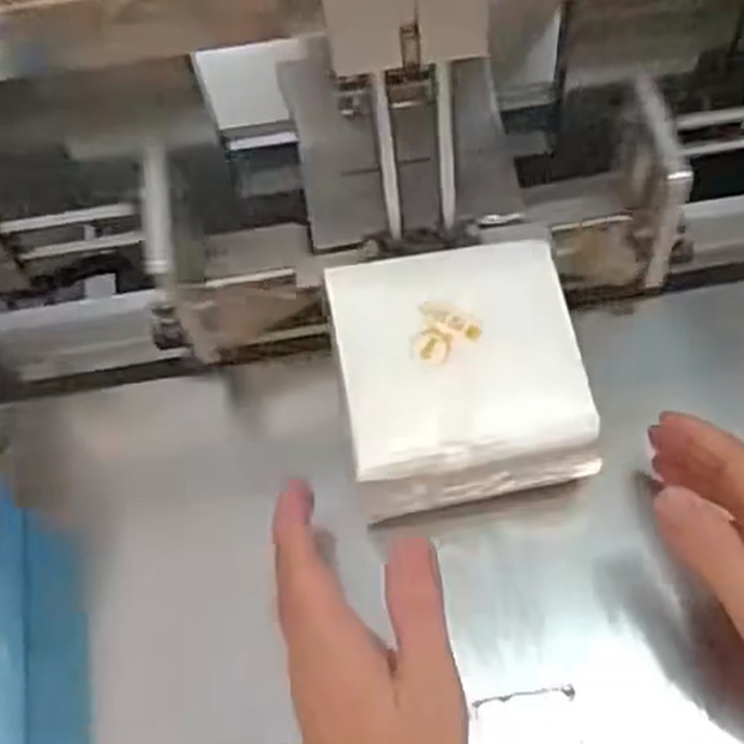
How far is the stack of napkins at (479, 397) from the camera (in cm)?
46.7
